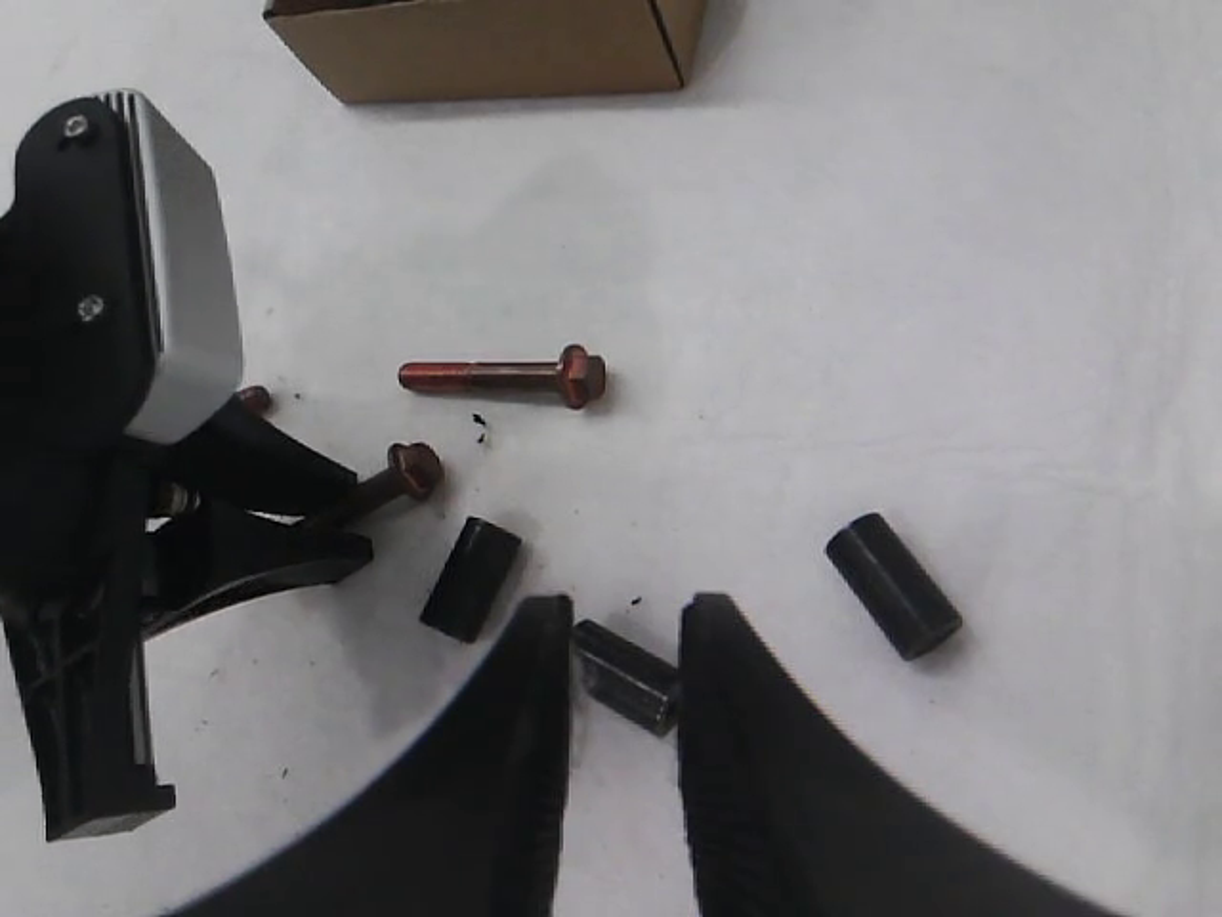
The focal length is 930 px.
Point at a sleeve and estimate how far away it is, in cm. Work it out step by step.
Pixel: (625, 677)
Opposite edges: (608, 707), (641, 647)
Apparent size = √((641 − 608)² + (707 − 647)²) = 68 px
True size ≈ 1.7 cm
Distance from the camera = focal length × true size / apparent size = 930 × 1.7 / 68 = 23.2 cm
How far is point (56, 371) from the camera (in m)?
0.163
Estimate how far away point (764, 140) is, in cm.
30.7
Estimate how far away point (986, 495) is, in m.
0.244
